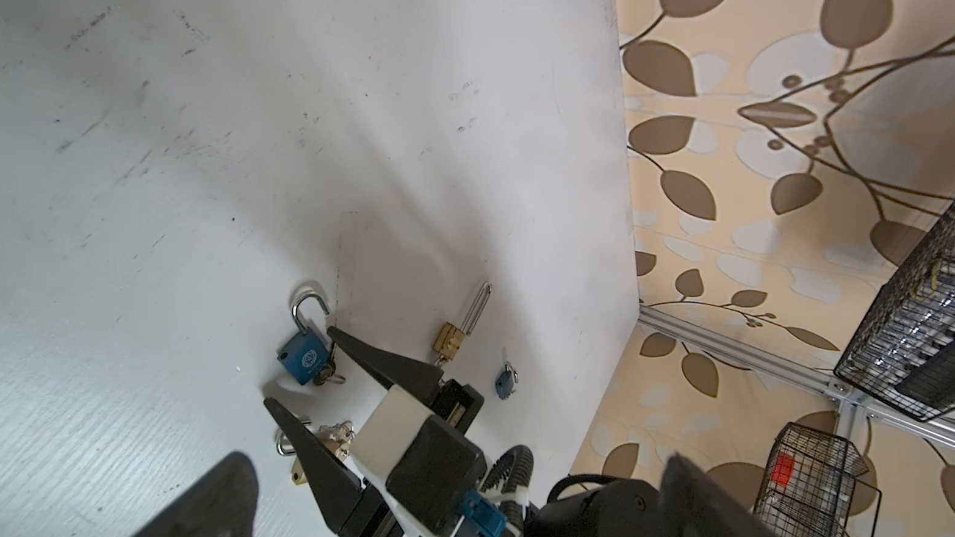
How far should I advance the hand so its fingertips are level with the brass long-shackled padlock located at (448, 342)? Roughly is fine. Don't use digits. Twenty-three centimetres
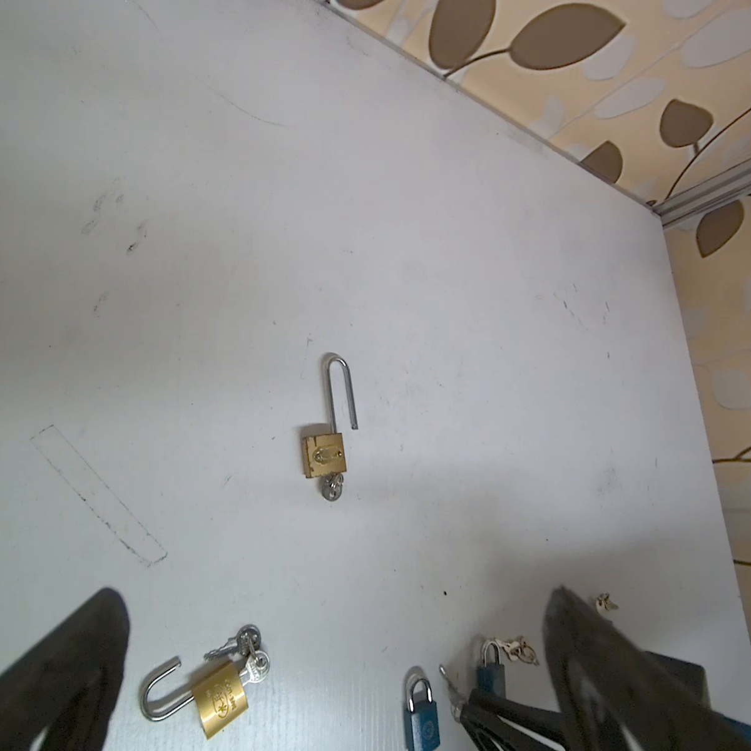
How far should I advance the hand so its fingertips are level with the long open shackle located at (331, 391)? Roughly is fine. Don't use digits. Twenty-one centimetres
